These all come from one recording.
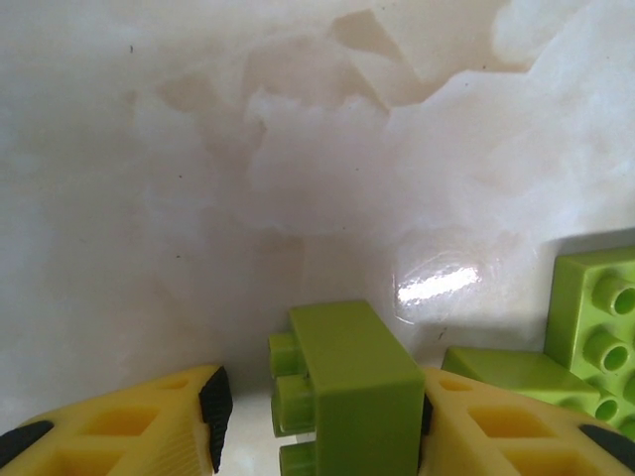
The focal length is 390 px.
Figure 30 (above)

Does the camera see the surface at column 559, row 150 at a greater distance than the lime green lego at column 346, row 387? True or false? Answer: True
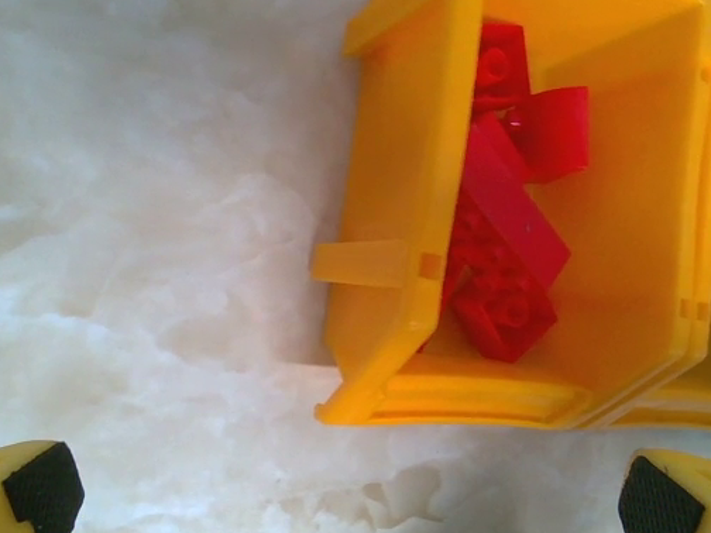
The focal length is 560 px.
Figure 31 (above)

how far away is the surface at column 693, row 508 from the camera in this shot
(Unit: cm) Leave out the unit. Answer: 7.7
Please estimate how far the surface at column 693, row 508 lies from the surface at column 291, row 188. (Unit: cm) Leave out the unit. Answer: 16.9
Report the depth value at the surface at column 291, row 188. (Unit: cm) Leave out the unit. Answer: 21.6
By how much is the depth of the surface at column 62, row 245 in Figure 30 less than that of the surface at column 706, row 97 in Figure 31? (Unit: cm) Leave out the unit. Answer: 12.9
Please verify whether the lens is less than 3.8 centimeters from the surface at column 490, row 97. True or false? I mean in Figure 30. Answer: False
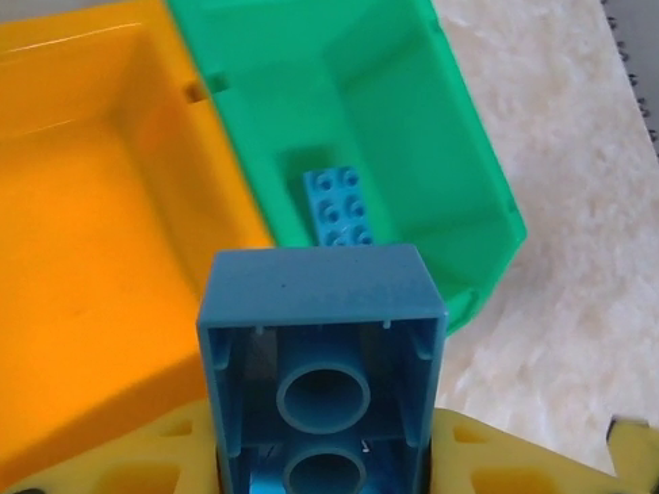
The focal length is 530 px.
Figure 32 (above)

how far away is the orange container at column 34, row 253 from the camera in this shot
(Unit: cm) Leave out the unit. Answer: 21.4
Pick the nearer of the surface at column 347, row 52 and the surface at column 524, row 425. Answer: surface at column 347, row 52
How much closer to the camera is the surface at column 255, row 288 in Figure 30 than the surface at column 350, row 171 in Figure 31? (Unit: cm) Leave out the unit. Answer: 13.6
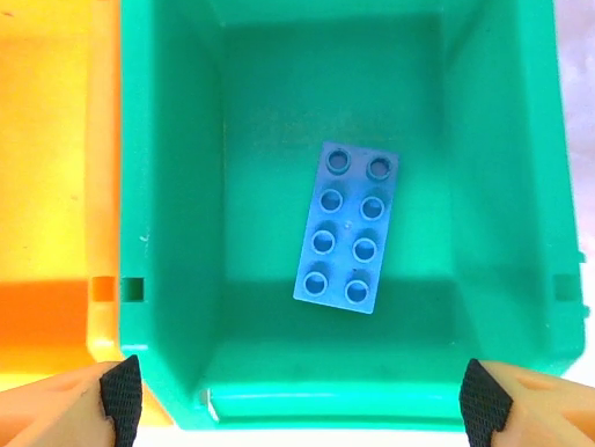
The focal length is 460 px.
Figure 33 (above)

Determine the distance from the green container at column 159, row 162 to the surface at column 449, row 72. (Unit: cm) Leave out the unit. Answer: 12.8
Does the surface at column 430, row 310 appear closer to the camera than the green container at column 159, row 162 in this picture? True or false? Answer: False
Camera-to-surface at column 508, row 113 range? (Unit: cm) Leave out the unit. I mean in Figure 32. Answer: 37.7
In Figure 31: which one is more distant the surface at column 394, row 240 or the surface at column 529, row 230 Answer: surface at column 529, row 230
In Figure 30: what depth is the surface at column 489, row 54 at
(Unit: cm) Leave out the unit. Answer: 8.5
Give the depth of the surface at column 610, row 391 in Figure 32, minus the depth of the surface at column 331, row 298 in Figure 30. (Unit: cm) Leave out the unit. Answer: 30.5
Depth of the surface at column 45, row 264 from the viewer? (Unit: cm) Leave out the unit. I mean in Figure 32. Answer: 21.5
